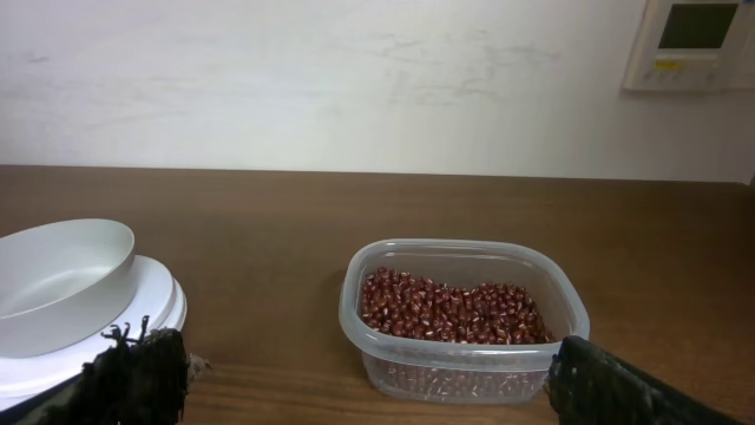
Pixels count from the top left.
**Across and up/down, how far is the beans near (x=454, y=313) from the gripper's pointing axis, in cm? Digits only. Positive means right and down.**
(5.8, 11.3)

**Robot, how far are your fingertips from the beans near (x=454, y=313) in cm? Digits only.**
19.9

